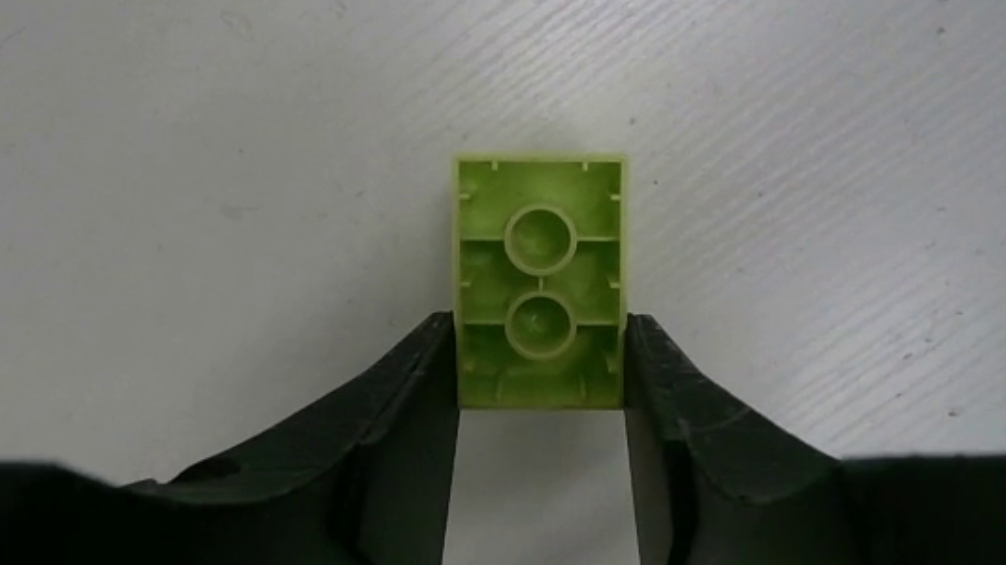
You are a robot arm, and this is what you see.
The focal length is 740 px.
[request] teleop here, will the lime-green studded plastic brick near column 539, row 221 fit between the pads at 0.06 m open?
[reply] yes
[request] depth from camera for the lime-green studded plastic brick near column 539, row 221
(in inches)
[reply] approximately 5.4 in
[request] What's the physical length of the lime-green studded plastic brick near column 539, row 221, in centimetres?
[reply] approximately 4.7 cm
